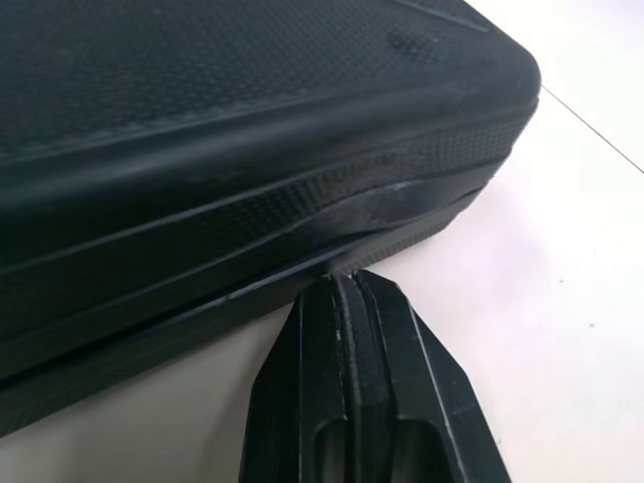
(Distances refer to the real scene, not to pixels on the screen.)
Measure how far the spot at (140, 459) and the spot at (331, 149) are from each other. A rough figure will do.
8 centimeters

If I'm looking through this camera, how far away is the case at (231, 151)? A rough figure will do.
5 centimeters

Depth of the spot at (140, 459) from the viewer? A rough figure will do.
8 centimeters

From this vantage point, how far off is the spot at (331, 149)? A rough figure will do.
6 centimeters

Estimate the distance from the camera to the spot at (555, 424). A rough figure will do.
10 centimeters

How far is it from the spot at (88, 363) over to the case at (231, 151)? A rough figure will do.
5 centimeters

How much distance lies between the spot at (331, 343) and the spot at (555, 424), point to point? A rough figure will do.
8 centimeters

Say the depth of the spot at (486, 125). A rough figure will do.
8 centimeters

